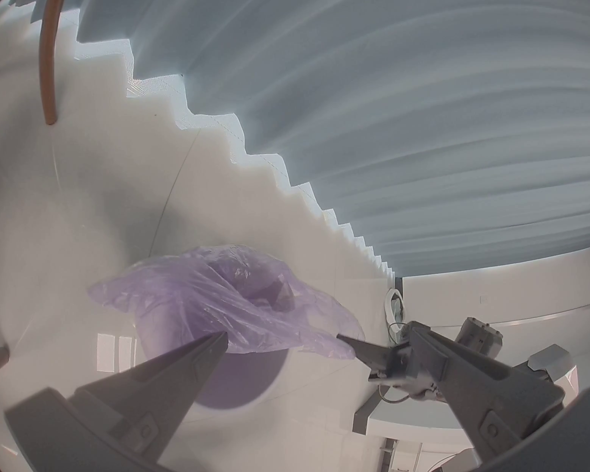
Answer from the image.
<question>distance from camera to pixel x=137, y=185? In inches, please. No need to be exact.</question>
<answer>14in</answer>
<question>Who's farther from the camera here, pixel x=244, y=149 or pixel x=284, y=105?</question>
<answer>pixel x=244, y=149</answer>
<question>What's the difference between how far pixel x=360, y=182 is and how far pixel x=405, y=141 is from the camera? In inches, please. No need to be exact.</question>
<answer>9in</answer>
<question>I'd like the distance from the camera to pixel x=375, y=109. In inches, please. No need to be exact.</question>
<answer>17in</answer>
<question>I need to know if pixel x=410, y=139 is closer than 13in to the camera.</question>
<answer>nope</answer>
